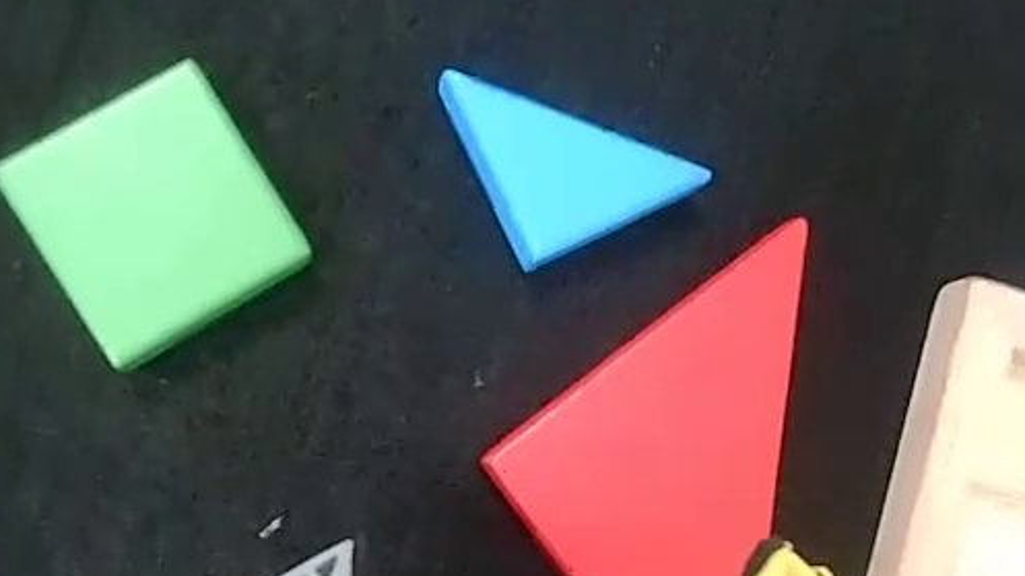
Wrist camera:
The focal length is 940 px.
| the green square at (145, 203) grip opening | 3cm |
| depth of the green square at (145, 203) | 14cm |
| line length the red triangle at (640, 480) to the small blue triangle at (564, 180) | 5cm |
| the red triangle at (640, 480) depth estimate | 15cm |
